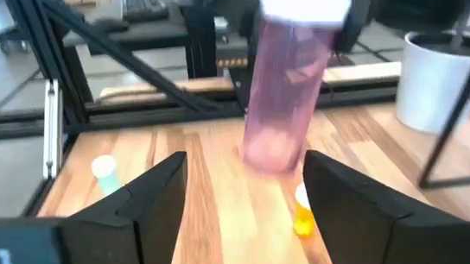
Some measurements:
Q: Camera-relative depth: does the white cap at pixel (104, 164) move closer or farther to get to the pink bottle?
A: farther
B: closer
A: B
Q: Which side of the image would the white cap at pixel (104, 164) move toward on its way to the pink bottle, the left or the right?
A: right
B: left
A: A
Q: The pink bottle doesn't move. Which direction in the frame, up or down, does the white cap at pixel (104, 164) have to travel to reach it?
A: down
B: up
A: B
